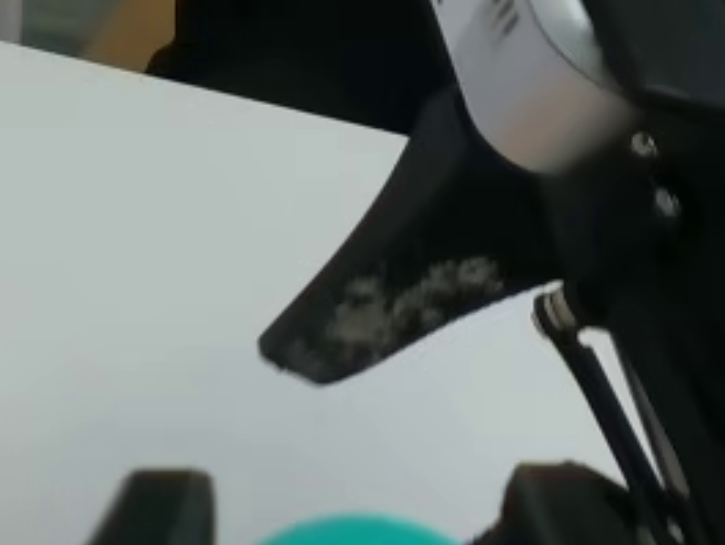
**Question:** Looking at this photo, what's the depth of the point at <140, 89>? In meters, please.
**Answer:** about 0.602 m

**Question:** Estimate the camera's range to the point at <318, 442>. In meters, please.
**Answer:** about 0.480 m

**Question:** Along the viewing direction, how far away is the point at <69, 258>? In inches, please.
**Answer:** about 20.7 in

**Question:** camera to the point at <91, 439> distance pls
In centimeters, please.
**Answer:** about 46.9 cm

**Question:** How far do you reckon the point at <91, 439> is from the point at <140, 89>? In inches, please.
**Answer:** about 6.9 in

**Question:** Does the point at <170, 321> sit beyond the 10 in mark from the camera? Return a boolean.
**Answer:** true

